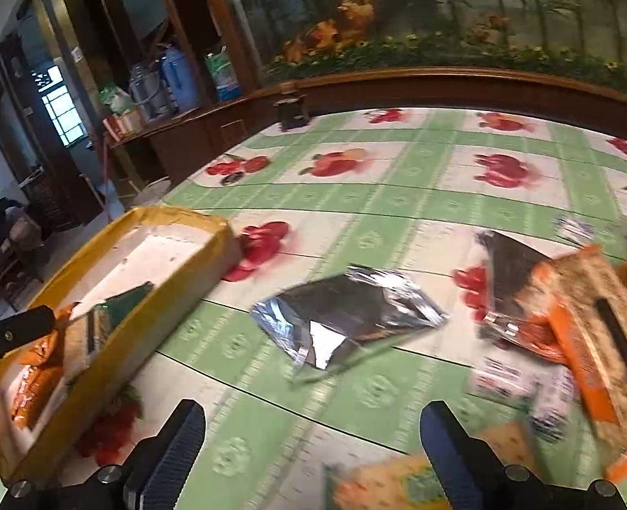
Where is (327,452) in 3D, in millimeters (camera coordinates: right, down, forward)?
(7, 98, 150)

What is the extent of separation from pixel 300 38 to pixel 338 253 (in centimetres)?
130.1

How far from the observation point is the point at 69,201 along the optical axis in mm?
3025

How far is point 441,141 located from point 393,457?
0.407m

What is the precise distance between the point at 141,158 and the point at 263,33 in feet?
3.777

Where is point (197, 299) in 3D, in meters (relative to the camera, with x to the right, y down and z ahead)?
(-0.096, 0.035, 0.268)

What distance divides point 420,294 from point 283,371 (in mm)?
101

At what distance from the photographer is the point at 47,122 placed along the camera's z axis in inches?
103.99

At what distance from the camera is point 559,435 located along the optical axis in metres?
0.114

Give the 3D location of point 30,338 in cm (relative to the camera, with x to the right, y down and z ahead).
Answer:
(-16.5, 4.0, 14.4)

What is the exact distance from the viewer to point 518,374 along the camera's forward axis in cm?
13.5

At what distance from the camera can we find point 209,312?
26.0 centimetres

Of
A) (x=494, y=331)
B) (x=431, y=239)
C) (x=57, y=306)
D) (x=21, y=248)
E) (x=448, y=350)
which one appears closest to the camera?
(x=494, y=331)

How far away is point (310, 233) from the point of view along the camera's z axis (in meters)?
0.310

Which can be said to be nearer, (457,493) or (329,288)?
(457,493)

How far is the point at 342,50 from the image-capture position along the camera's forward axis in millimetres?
1167

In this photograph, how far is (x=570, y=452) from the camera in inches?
4.35

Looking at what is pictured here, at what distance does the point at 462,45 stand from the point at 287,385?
127.8 cm

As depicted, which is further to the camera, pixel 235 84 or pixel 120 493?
pixel 235 84

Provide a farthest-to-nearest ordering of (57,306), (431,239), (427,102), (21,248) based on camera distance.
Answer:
(21,248)
(427,102)
(57,306)
(431,239)

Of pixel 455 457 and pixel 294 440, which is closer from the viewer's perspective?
pixel 455 457

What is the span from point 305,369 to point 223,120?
148.4cm

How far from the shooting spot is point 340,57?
3.888ft
